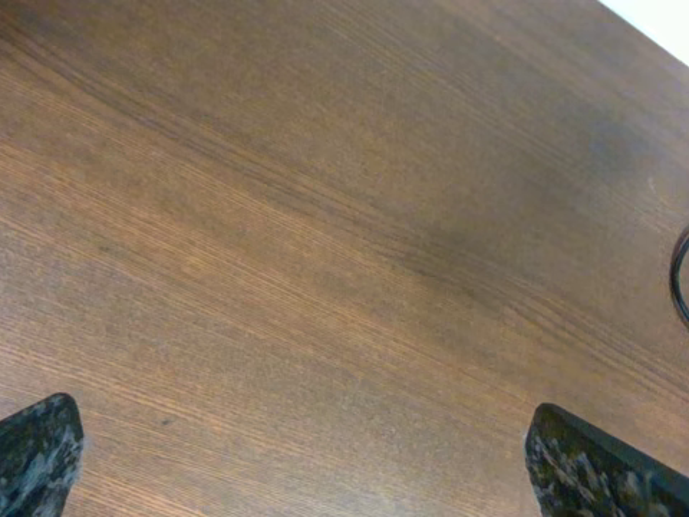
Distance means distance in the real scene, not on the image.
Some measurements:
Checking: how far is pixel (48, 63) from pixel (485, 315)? about 15.7in
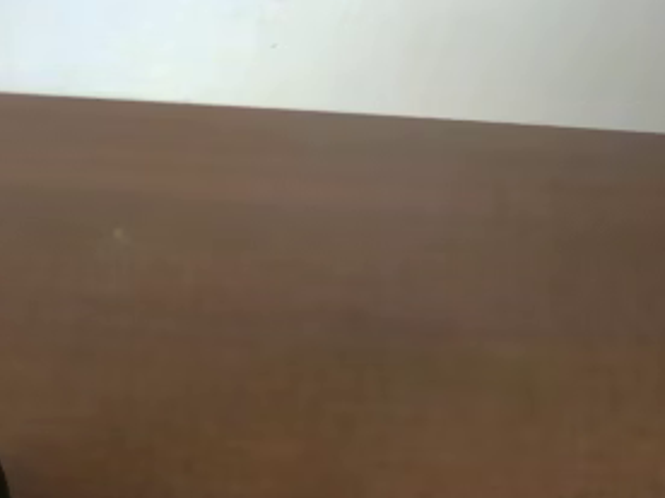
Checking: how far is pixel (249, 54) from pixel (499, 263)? about 10.7in
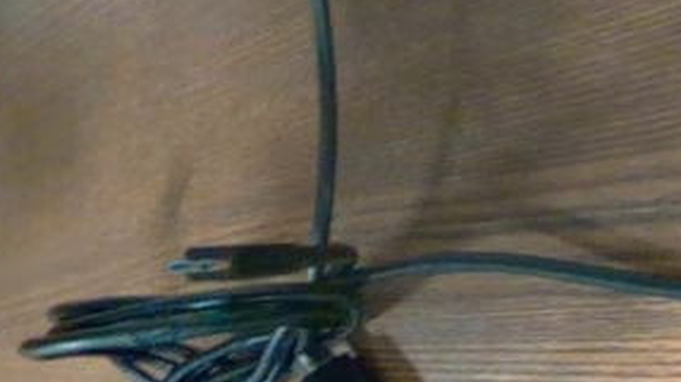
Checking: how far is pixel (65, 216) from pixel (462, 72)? about 11.6in
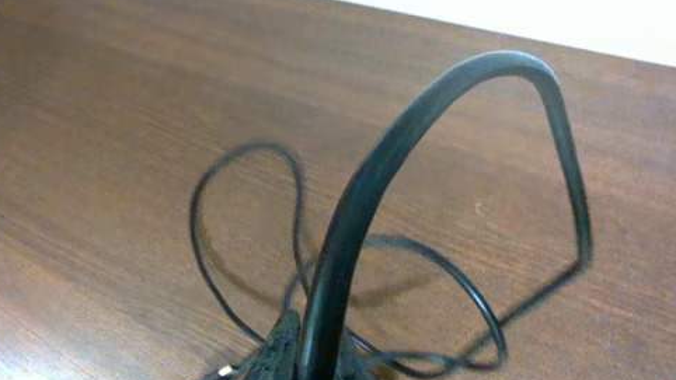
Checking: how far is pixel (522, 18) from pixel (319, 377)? about 18.5in
